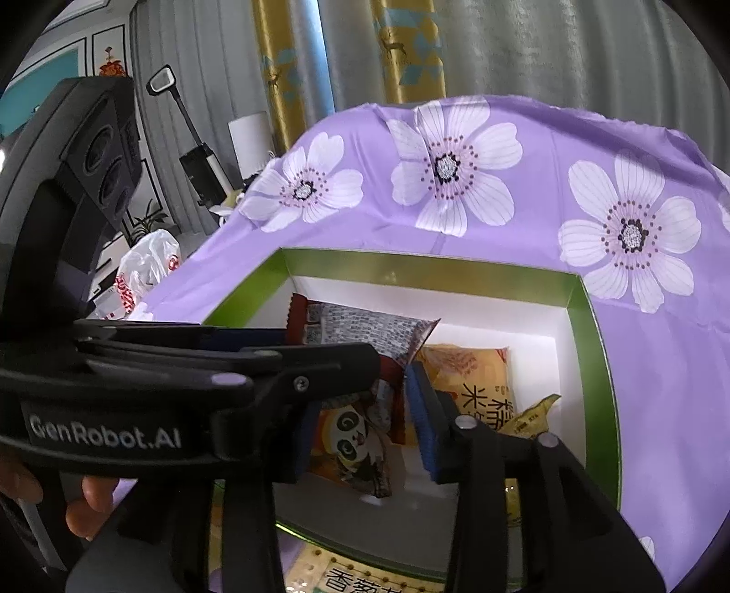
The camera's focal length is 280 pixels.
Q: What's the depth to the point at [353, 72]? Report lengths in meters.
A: ~0.713 m
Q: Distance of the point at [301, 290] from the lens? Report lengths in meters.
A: ~0.287 m
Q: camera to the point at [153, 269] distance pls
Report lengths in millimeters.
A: ~617 mm
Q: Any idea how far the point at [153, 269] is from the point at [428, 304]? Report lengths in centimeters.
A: ~75.9 cm
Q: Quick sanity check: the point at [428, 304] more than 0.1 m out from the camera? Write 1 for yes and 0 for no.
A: 1
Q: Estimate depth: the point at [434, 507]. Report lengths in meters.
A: ~0.127 m
